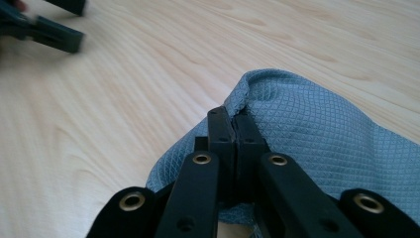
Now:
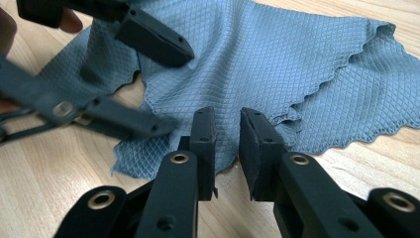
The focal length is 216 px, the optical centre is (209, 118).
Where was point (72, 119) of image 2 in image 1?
moved
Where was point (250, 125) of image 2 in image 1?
on the gripper
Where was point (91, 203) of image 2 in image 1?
on the gripper
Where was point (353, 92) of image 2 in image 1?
hidden
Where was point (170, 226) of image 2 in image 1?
on the gripper
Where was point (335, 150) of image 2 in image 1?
out of view
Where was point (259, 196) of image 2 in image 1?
on the gripper
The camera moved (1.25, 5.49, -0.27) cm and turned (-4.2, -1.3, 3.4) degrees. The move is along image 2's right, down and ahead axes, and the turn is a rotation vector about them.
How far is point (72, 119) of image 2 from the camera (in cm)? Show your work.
Match in image 1: it moved, so can't triangulate
Depth ≈ 8.6 cm
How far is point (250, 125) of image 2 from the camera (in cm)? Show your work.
Match in image 1: it moves with the camera, so can't triangulate
Depth ≈ 8.2 cm
